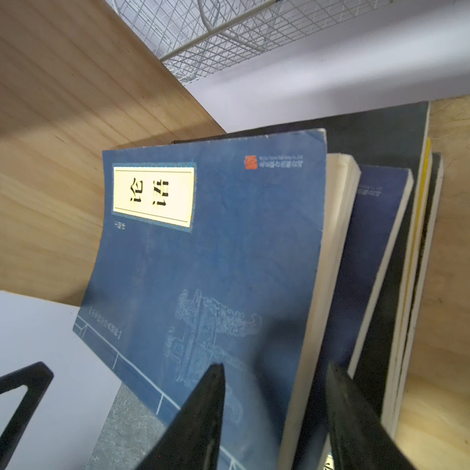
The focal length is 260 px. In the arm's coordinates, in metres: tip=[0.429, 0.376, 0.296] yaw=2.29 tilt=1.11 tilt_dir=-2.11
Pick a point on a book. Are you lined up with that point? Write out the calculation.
Book: at (214, 276)
Where the gripper would land if lowered vertically: (271, 377)
Offset right in the picture ≈ -0.027 m
Offset up in the picture ≈ 0.039 m
Picture right, in the arm's axes = (cos(yaw), sin(yaw)) = (cos(2.29), sin(2.29)) = (-0.659, 0.752)
Picture up, in the arm's axes = (-sin(yaw), cos(yaw)) = (-0.752, -0.659)
Move = offset right × picture right + offset up × picture up = -0.027 × (-0.659, 0.752) + 0.039 × (-0.752, -0.659) = (-0.012, -0.046) m
New position = tip + move = (0.429, 0.376) + (-0.012, -0.046) = (0.417, 0.330) m
Length of the move = √((-0.012)² + (-0.046)²) = 0.048 m
Lined up (within 0.02 m)? 0.048 ≥ 0.02, so no
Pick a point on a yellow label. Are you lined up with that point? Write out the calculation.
Yellow label: at (154, 191)
Where the gripper would land if lowered vertically: (271, 377)
Offset right in the picture ≈ -0.072 m
Offset up in the picture ≈ 0.097 m
Picture right, in the arm's axes = (cos(yaw), sin(yaw)) = (cos(2.29), sin(2.29)) = (-0.659, 0.752)
Picture up, in the arm's axes = (-sin(yaw), cos(yaw)) = (-0.752, -0.659)
Move = offset right × picture right + offset up × picture up = -0.072 × (-0.659, 0.752) + 0.097 × (-0.752, -0.659) = (-0.025, -0.118) m
New position = tip + move = (0.429, 0.376) + (-0.025, -0.118) = (0.404, 0.258) m
Length of the move = √((-0.025)² + (-0.118)²) = 0.121 m
Lined up (within 0.02 m)? 0.121 ≥ 0.02, so no
